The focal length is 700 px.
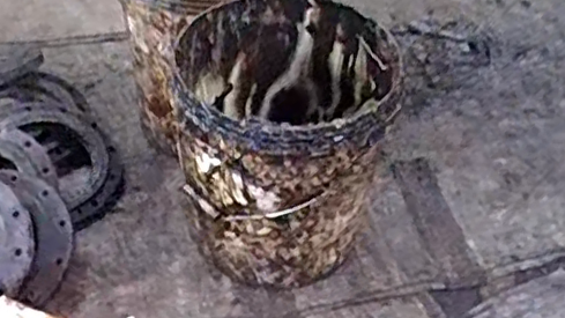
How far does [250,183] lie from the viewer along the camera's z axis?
0.864 m

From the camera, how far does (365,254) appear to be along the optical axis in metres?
1.037

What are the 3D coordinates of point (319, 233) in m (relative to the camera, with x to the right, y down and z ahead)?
(0.049, 0.099, 0.926)

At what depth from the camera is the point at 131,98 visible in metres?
1.290

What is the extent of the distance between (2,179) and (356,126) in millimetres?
521

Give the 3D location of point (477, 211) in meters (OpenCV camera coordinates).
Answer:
(0.310, 0.082, 1.091)

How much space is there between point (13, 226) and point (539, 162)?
2.696 ft

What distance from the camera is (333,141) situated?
819mm

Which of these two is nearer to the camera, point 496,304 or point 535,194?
point 496,304

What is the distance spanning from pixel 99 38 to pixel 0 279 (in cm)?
63.9

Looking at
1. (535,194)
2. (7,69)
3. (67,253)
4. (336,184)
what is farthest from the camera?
(7,69)

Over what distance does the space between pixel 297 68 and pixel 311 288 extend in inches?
12.99

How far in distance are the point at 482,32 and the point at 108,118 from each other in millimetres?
742

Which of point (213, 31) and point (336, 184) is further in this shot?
point (213, 31)

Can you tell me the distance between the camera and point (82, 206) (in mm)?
1094

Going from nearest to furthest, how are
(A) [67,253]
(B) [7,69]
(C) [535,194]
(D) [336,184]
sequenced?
(D) [336,184]
(A) [67,253]
(C) [535,194]
(B) [7,69]

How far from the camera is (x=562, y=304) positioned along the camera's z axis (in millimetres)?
973

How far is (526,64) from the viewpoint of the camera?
132.1cm

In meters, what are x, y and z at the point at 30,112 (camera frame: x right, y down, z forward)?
(-0.416, -0.076, 1.178)

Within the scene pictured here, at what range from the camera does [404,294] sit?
0.992 meters

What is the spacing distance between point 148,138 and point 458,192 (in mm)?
531

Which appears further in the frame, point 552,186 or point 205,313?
point 552,186

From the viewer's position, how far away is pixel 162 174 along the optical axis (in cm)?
116.0
